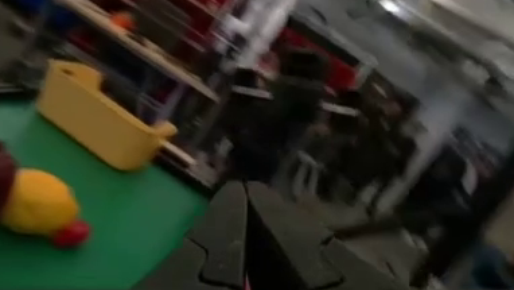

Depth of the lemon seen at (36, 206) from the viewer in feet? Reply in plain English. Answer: Measured from the camera, the lemon seen at (36, 206) is 1.2 ft away.
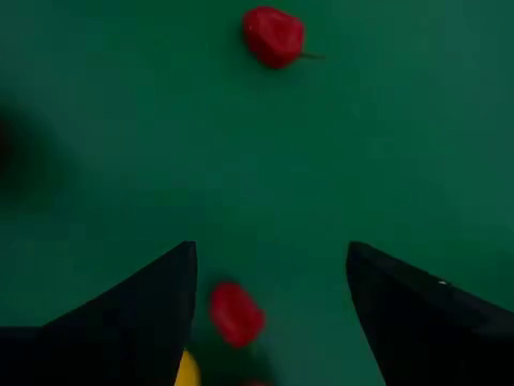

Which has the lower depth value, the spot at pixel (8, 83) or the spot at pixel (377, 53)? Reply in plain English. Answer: Looking at the spot at pixel (8, 83) and the spot at pixel (377, 53), what sits nearer the lens is the spot at pixel (8, 83).
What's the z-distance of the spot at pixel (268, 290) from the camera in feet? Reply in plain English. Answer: Relative to the camera, the spot at pixel (268, 290) sits at a depth of 0.7 ft.
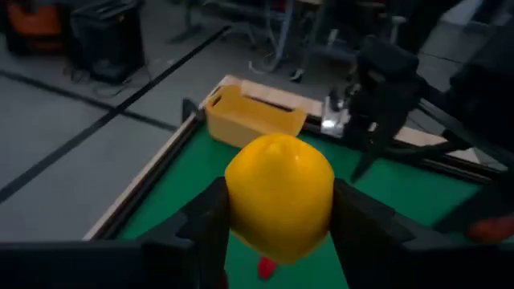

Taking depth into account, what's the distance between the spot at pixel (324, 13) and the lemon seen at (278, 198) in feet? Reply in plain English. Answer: The lemon seen at (278, 198) lies at a distance from the spot at pixel (324, 13) of about 9.1 ft.
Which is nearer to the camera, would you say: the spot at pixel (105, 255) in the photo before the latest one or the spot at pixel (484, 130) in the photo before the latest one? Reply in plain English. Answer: Looking at the spot at pixel (105, 255) in the photo before the latest one and the spot at pixel (484, 130) in the photo before the latest one, the camera sits closer to the spot at pixel (105, 255) in the photo before the latest one.
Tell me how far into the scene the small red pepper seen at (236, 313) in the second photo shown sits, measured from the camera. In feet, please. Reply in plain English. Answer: From the lens, the small red pepper seen at (236, 313) in the second photo shown is about 0.6 ft away.
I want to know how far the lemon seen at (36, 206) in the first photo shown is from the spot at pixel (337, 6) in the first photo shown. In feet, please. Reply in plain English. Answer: Measured in 3D, the distance from the lemon seen at (36, 206) in the first photo shown to the spot at pixel (337, 6) in the first photo shown is 14.9 ft.
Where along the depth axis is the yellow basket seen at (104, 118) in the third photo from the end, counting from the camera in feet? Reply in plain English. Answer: Looking through the camera, the yellow basket seen at (104, 118) in the third photo from the end is about 2.0 ft away.
